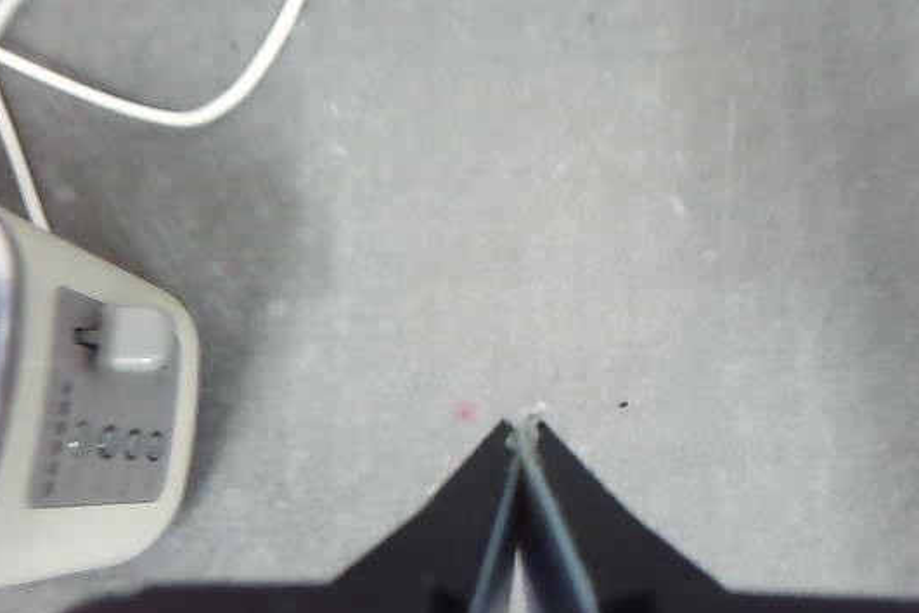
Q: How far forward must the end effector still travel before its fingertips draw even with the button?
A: about 18.3 centimetres
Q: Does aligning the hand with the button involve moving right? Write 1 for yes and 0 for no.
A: 0
